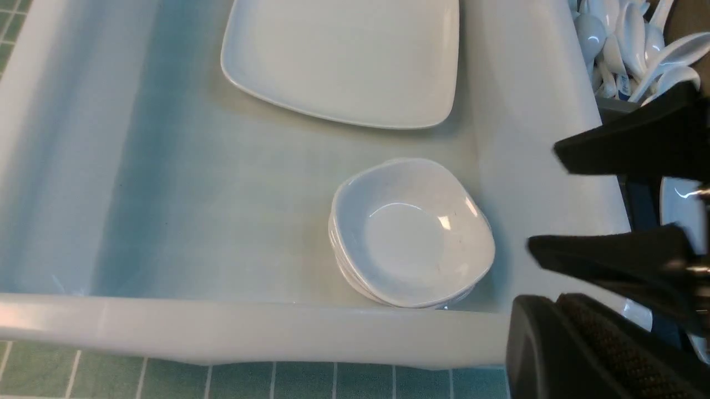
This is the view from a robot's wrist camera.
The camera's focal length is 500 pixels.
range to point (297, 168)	475 millimetres
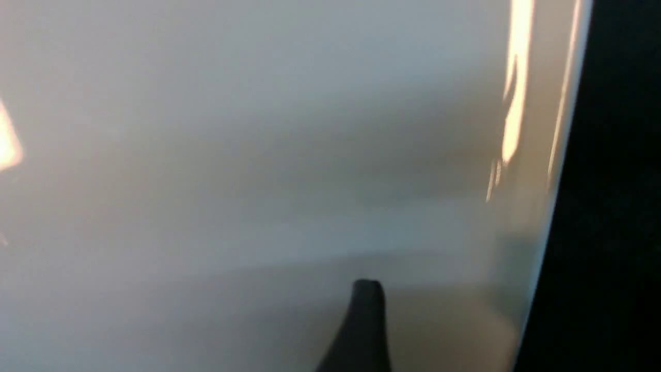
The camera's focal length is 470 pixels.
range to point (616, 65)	117 millimetres
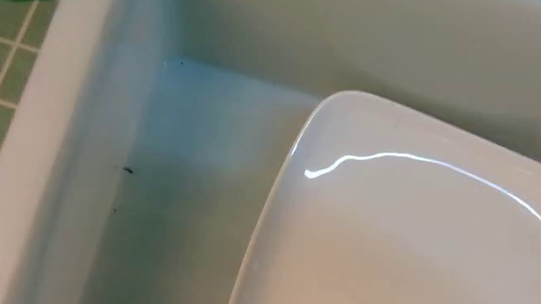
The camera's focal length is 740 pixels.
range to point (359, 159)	446 millimetres
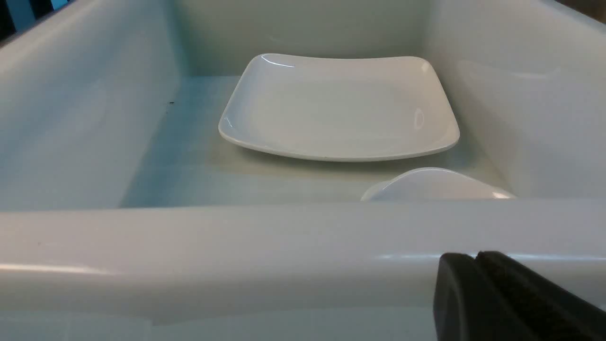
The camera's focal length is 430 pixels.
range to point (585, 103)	293 millimetres
